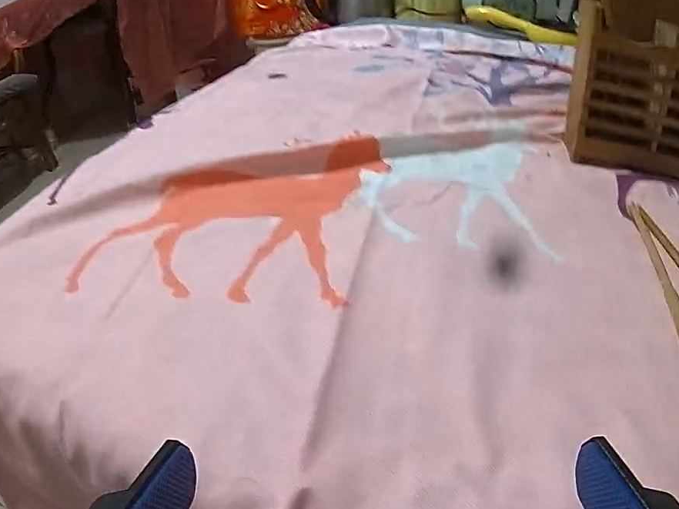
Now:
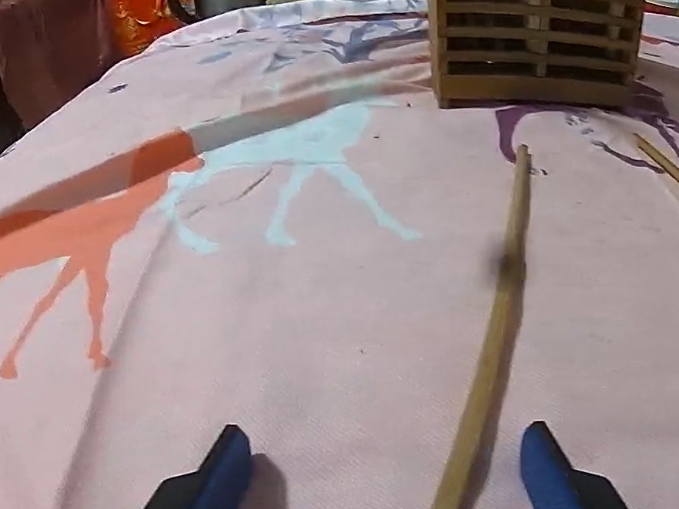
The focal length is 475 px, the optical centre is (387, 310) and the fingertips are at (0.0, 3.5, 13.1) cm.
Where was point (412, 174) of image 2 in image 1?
[557, 214]
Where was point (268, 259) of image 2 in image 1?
[460, 256]
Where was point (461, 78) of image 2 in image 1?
[593, 141]
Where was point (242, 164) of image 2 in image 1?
[424, 176]
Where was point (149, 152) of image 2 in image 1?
[344, 149]
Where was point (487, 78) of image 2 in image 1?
[612, 145]
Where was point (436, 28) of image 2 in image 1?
[581, 99]
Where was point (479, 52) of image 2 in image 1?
[610, 124]
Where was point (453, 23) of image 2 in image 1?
[594, 97]
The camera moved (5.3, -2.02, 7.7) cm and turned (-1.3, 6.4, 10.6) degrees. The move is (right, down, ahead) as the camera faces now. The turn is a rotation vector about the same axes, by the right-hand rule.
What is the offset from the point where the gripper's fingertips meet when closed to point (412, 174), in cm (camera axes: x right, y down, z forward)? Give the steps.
Match in image 1: (557, 214)
Lens distortion: too large to triangulate
Depth ≈ 22.8 cm
Right of the camera ≈ 1.2 cm
Down from the camera ≈ -6.7 cm
From the fingertips = (right, down, depth) - fingertips = (1.2, -6.7, 22.8) - (0.0, 3.5, 13.1) = (1.2, -10.2, 9.7) cm
If I closed now, would that point be between the fingertips? no
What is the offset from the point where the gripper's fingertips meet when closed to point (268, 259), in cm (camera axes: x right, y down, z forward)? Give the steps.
Match in image 1: (460, 256)
Lens distortion: small
Without the rotation = (460, 256) rotated by (1.3, -6.4, -10.6) degrees = (395, 238)
Parallax in x = 395 - 268 = 127 px
Pixels from centre = 395 - 387 = 8 px
Depth = (focal length · move right - pixels from centre · move ahead) / parallax = (475 · 5.3 - 8 · 7.7) / 127 = (2517.5 - 61.6) / 127 = 2455.9 / 127 = 19.3 cm
Right of the camera ≈ -5.0 cm
Down from the camera ≈ -2.2 cm
From the fingertips = (right, down, depth) - fingertips = (-5.0, -2.2, 19.3) - (0.0, 3.5, 13.1) = (-5.0, -5.7, 6.2) cm
If I closed now, would that point be between the fingertips? no
